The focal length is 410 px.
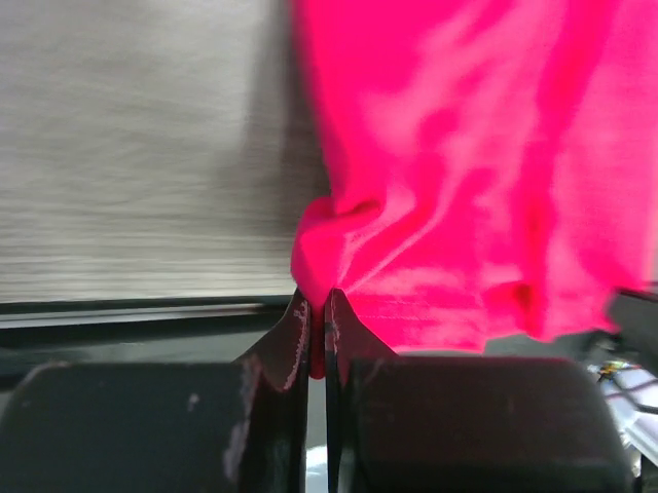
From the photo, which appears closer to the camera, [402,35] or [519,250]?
[402,35]

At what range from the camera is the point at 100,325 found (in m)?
0.154

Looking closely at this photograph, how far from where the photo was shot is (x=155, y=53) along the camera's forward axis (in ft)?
0.383

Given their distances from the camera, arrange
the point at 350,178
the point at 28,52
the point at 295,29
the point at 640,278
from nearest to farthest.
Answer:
the point at 28,52
the point at 295,29
the point at 350,178
the point at 640,278

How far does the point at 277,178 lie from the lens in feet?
0.507

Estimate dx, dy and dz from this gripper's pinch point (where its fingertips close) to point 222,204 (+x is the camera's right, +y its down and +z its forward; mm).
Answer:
(-37, -35, 1)

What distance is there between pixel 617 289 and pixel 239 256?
0.746 ft

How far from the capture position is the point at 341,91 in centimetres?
13.7

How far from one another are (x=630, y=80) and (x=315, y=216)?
156 mm

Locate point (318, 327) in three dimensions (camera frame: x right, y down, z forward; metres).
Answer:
(-0.004, 0.024, 0.122)

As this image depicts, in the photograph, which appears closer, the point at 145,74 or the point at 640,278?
the point at 145,74

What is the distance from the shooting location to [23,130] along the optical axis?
11.2 cm

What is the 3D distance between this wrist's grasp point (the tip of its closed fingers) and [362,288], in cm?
3.3

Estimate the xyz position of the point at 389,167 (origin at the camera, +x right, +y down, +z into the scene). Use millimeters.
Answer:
(23, -31, 155)

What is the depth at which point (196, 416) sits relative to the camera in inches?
1.24

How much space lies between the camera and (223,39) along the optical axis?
12.2cm

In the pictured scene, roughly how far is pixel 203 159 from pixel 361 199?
0.059 metres

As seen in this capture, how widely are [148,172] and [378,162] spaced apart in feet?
0.266

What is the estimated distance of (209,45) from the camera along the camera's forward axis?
0.398 ft

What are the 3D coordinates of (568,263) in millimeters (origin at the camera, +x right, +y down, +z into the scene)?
(134, 8, 226)

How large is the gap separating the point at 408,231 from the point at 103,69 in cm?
12.3

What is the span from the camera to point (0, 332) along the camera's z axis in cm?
13.8

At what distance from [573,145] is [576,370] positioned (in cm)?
19.2

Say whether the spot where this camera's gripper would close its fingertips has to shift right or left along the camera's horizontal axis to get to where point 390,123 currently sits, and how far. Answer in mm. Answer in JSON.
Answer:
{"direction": "right", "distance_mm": 25}

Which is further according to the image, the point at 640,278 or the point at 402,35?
the point at 640,278

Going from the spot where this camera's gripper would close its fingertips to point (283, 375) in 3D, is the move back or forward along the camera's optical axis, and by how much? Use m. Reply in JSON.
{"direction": "back", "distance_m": 0.075}

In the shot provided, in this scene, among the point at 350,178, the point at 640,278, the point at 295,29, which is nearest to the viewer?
the point at 295,29
